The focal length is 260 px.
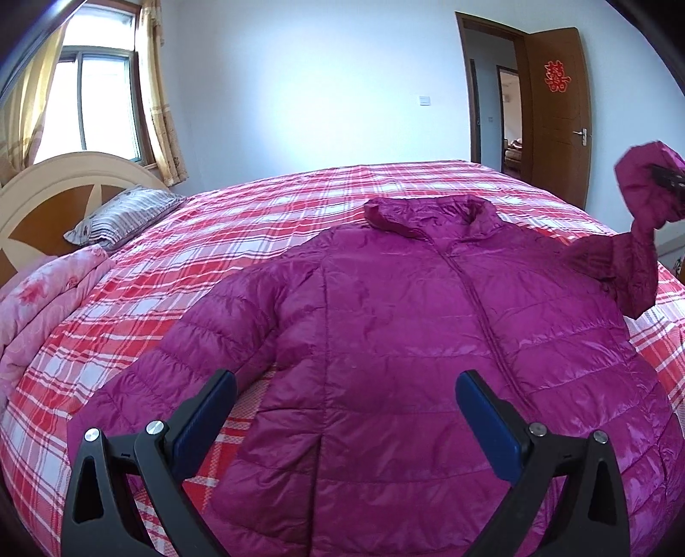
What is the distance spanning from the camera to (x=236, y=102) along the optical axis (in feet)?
5.320

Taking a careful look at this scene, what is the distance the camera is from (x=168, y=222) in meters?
0.836

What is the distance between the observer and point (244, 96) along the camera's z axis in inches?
62.94

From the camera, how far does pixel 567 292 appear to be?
0.215m

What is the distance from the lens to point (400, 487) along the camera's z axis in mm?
117

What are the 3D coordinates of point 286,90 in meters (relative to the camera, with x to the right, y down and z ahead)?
(-0.476, -1.644, 1.612)

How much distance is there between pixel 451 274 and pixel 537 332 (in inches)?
4.81

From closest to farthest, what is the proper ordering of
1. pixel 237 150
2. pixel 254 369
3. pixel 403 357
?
pixel 403 357 → pixel 254 369 → pixel 237 150

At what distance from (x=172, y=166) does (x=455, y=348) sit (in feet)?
6.150

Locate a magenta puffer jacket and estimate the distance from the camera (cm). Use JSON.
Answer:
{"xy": [406, 325], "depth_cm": 21.5}

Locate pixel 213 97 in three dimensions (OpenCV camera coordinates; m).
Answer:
(-1.115, -1.673, 1.559)

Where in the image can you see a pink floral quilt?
[38, 308]

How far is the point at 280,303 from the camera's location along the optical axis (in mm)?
260

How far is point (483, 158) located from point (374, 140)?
8.298 ft

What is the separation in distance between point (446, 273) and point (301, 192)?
63.2cm

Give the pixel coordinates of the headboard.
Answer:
(47, 188)

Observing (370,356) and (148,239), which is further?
(148,239)

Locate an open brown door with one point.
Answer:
[556,107]

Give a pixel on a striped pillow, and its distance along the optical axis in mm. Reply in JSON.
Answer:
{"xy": [124, 214], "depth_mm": 754}

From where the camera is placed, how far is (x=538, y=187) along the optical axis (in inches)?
76.66

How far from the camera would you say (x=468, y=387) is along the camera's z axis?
0.293 ft

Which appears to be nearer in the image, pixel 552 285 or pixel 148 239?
pixel 552 285
